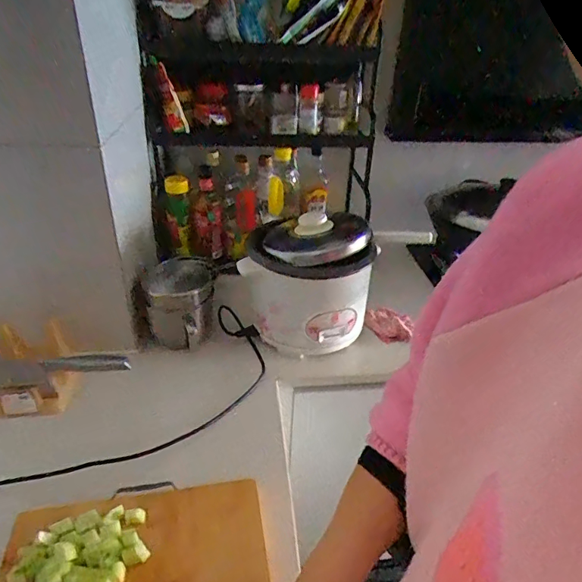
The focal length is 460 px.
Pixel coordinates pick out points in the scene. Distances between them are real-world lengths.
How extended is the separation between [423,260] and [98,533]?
843 mm

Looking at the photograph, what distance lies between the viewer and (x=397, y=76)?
3.532ft

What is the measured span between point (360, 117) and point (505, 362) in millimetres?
959

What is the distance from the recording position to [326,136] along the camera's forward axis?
44.21 inches

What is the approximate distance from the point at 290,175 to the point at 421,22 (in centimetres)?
44.2

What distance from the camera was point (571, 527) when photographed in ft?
0.662

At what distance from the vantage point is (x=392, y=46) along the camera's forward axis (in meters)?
1.033

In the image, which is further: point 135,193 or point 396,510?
point 135,193

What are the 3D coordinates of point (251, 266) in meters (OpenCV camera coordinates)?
(-0.073, -0.045, 0.840)

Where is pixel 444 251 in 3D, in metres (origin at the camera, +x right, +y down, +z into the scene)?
(0.364, -0.093, 1.089)

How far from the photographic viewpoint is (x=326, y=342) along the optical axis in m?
0.853

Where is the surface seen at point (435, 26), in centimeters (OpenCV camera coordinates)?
(32.8, -60.1, 104.5)

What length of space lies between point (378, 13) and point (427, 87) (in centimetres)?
23.5

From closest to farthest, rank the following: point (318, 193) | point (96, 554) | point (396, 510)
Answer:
1. point (396, 510)
2. point (96, 554)
3. point (318, 193)

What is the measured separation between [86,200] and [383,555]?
911mm

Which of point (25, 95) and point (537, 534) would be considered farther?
point (25, 95)

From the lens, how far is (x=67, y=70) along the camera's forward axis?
1.960ft

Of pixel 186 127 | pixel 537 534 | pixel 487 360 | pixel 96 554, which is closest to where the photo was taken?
pixel 537 534

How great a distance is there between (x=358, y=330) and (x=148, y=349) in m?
0.391

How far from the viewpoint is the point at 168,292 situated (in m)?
0.834

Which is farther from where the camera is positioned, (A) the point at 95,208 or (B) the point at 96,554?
(A) the point at 95,208

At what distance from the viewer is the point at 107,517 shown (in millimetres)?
564

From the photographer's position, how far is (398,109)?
3.661 ft
